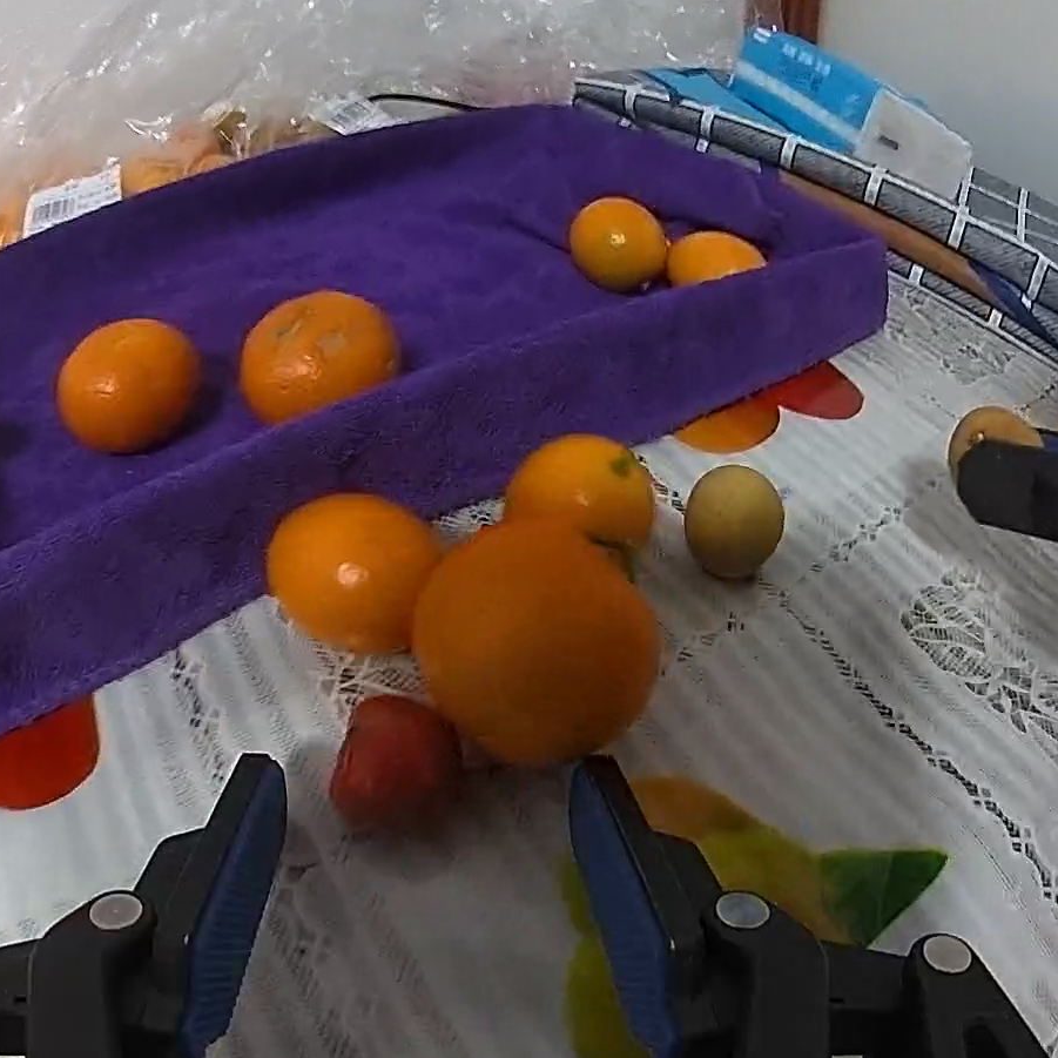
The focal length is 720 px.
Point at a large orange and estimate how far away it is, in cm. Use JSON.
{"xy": [533, 640], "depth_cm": 10.4}
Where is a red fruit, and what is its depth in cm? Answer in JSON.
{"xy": [396, 772], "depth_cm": 11.2}
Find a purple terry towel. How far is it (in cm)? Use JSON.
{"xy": [5, 571], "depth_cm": 11.9}
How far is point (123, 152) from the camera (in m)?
0.308
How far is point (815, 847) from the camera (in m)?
0.113
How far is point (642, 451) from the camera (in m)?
0.186
